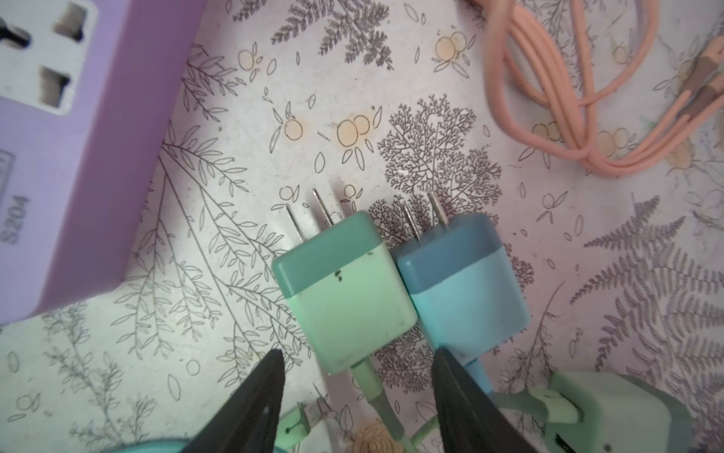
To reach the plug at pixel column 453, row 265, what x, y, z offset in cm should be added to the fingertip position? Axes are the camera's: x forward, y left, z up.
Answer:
(0.1, -3.7, 3.5)
